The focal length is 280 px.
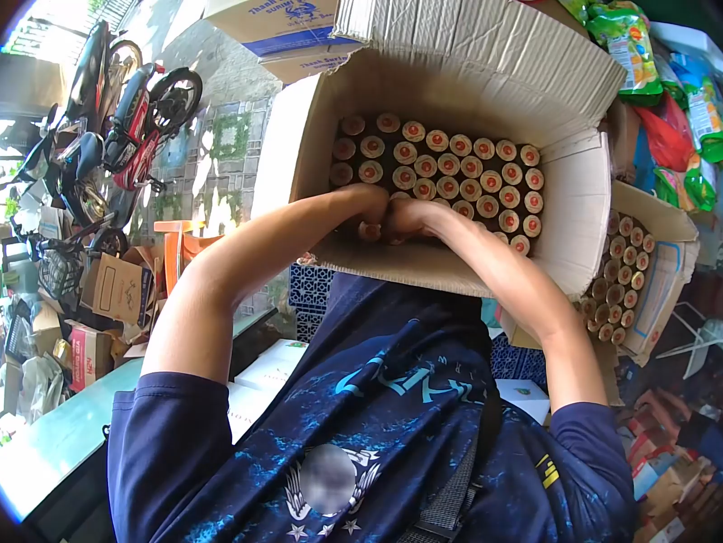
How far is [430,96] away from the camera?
437mm

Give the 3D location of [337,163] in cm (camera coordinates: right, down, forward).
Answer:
(-5.1, -22.1, 54.3)

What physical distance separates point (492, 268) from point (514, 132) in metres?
0.355

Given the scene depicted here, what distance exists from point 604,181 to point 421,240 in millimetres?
398

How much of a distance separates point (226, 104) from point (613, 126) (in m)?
1.967

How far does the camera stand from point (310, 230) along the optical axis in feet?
0.981

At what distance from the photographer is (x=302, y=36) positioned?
42.2 centimetres

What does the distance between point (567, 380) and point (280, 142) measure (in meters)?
0.459

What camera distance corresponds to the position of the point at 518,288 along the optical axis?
0.946ft

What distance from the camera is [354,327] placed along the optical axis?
0.312 metres

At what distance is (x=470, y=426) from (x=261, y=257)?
23.6cm

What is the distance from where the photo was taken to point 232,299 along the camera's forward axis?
228mm

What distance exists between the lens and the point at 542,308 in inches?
10.41

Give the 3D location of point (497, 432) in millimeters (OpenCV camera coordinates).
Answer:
(111, 132, 182)

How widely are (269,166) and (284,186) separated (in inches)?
2.54

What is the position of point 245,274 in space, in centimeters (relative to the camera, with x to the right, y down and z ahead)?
(-10.5, 0.2, 23.8)

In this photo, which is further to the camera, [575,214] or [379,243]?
[379,243]

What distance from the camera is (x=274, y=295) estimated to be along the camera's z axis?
1.596 meters

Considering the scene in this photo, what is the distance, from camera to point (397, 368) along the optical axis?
0.819 feet
